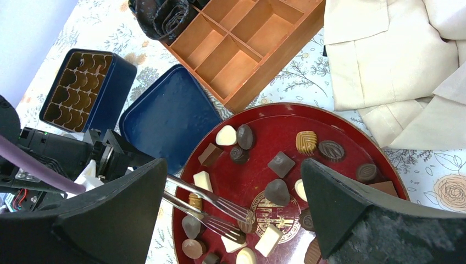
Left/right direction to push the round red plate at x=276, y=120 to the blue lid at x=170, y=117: left.
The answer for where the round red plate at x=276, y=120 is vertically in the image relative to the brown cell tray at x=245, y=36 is down.
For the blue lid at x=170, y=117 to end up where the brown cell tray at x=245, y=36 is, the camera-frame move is 13.7 cm to the right, 13.5 cm up and 4.3 cm back.
